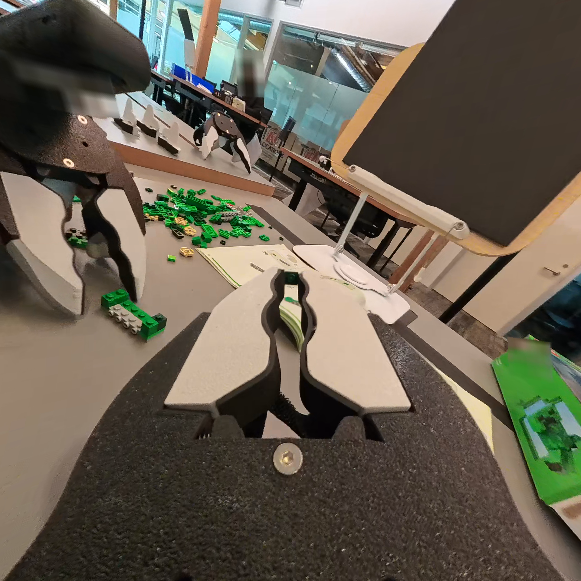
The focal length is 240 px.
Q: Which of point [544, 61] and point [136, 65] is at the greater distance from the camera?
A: point [544, 61]
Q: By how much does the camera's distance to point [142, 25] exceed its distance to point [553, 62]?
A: ~380.3 cm
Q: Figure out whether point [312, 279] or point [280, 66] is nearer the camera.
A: point [312, 279]
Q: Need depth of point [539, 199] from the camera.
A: ~30.2 cm
